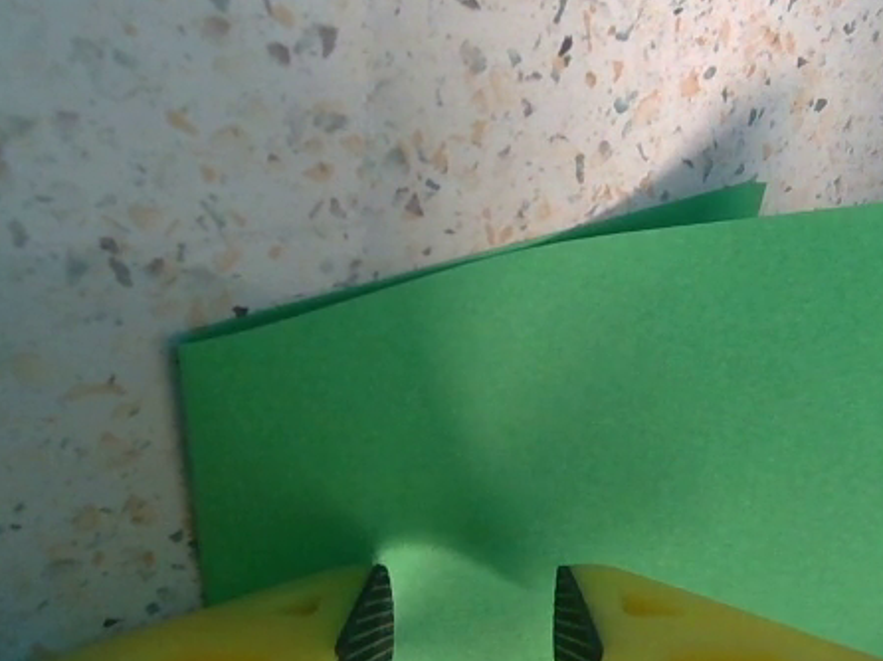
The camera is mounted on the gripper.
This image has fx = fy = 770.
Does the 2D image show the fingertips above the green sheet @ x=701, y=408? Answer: No.
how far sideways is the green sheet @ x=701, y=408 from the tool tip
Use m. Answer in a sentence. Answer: The arm's lateral step to align the jaws with the green sheet @ x=701, y=408 is 0.034 m to the right.
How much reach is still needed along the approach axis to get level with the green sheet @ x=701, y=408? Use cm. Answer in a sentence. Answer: The forward distance from the fingertips along the approach axis to the green sheet @ x=701, y=408 is 2.9 cm.
